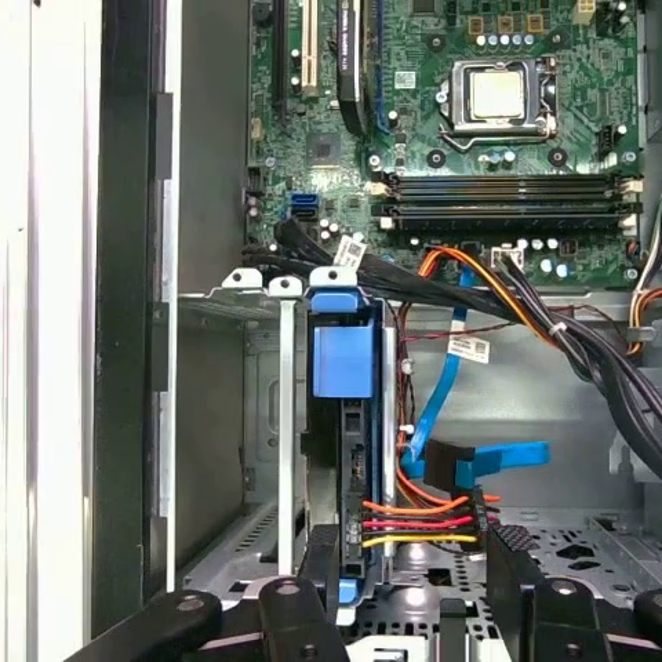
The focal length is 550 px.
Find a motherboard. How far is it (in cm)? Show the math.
Pixel: (415, 124)
Opposite edges: (250, 144), (640, 144)
Span in the image = 640 − 250 = 390 px
True span ≈ 24.6 cm
Distance = focal length × true span ÷ span in the image = 550 × 24.6 ÷ 390 = 34.7 cm
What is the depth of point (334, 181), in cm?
34.8
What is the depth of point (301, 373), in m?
0.219
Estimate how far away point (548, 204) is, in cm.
33.5
